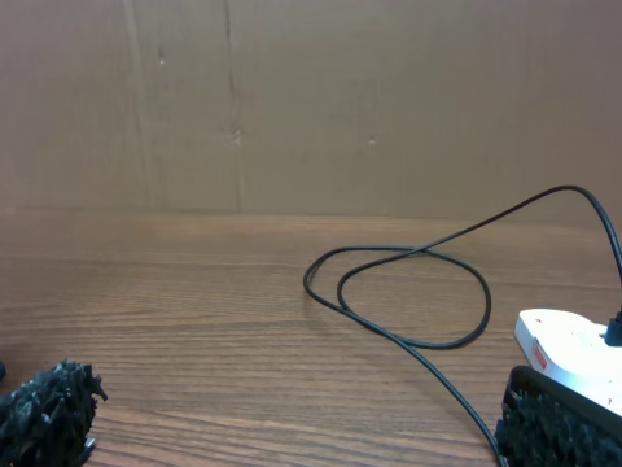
Is the surface at (x=608, y=284) nearer the camera than the surface at (x=404, y=82), or is it the reverse? The surface at (x=608, y=284).
Is the surface at (x=96, y=126) nearer the camera than the surface at (x=604, y=283), or is it the reverse? The surface at (x=604, y=283).
Is the surface at (x=110, y=88) nearer the camera than the surface at (x=179, y=389), or is it the reverse? The surface at (x=179, y=389).
Guess how far the surface at (x=257, y=112) is from the lens. Round it. About 23 inches.
How far do you reckon the surface at (x=608, y=284) is from the surface at (x=257, y=112)? Round it. About 19 inches.
How far does the surface at (x=179, y=389) sit from the surface at (x=96, y=126)? Round it. About 18 inches.
